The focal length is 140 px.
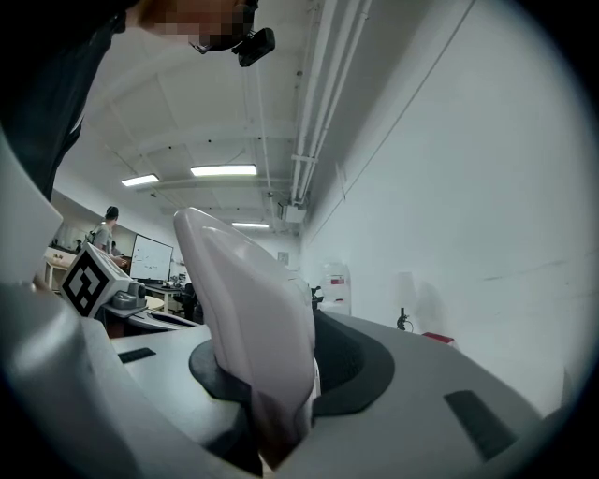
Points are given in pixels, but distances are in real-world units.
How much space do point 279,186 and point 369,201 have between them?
269.8 cm

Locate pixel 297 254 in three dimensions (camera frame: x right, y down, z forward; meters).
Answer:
(-0.041, 0.565, 5.123)

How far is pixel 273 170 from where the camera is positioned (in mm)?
3199

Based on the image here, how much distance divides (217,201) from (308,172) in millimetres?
3248

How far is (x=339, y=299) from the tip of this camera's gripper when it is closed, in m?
1.551

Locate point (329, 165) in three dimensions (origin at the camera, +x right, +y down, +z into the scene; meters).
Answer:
(0.577, -1.342, 2.370)

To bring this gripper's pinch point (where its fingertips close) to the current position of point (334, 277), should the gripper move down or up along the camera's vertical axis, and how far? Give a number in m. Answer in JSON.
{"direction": "down", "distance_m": 0.380}

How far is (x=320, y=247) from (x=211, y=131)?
312.7 centimetres

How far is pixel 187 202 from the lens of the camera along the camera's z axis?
12.812 ft

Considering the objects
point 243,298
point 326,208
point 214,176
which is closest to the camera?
point 243,298

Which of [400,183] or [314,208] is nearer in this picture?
[400,183]

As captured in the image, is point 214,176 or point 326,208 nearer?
point 326,208

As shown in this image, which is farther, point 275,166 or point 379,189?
point 275,166

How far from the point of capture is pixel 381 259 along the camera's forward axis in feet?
3.293

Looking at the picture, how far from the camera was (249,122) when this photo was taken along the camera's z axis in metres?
1.985

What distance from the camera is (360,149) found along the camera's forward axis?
1.320 meters

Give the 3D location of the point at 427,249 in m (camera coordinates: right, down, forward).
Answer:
(0.696, 0.058, 0.604)

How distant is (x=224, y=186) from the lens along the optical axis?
3.235 meters

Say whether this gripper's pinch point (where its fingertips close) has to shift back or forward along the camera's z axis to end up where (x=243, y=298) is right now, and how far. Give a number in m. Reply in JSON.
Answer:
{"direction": "back", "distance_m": 0.046}

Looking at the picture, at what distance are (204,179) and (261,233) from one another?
271.3 centimetres

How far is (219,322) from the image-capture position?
2.10 inches

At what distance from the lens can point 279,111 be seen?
1.889 meters

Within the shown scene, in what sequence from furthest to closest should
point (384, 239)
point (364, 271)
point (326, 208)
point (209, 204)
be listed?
1. point (209, 204)
2. point (326, 208)
3. point (364, 271)
4. point (384, 239)

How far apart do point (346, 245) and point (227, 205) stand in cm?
403.5

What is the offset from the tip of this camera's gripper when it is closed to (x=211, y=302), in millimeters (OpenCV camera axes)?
(-32, -24, -52)

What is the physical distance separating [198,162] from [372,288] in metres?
4.041

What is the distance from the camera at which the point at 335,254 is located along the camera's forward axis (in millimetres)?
1989
